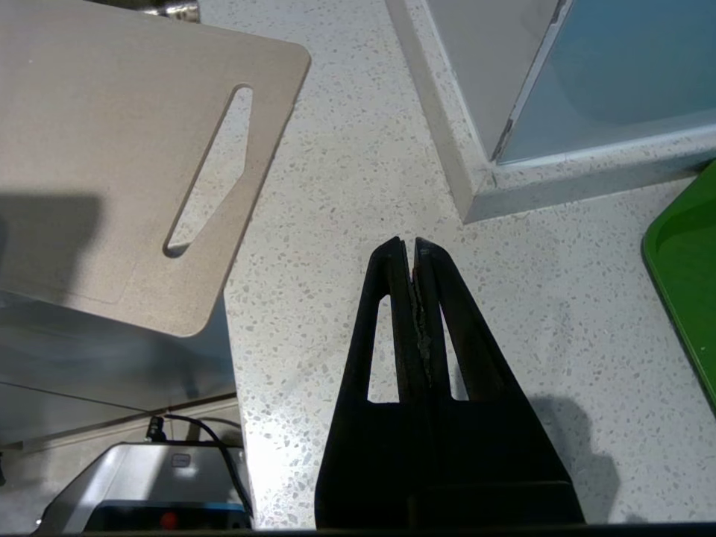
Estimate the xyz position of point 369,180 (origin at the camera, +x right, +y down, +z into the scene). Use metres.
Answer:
(0.008, -0.060, 0.329)

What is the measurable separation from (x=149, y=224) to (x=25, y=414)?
66.2 centimetres

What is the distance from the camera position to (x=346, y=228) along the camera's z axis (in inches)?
12.49

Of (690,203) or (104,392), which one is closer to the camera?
(690,203)

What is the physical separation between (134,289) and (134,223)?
0.155ft

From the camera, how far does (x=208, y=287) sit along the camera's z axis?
305 millimetres

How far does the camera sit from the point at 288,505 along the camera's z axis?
258 mm

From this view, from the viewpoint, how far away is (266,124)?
348 millimetres

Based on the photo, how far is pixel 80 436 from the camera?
1074 millimetres

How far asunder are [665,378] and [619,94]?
16.6cm

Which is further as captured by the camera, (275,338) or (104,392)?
(104,392)

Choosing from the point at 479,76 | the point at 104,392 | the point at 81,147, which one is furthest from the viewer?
the point at 104,392

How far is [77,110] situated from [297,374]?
0.26m

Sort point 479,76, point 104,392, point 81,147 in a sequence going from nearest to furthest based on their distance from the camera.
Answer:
1. point 479,76
2. point 81,147
3. point 104,392

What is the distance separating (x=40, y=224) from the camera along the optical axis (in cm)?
32.6

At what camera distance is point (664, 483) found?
26.1 cm

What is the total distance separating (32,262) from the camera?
0.32m

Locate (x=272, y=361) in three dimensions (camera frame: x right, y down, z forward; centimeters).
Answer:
(-5.1, 5.5, 28.7)

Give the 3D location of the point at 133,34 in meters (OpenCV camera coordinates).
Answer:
(-0.178, -0.185, 0.384)

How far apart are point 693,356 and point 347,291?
20.9 cm

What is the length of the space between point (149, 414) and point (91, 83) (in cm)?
80.3

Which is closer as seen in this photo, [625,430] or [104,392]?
[625,430]

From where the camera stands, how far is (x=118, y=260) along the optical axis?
1.032 ft
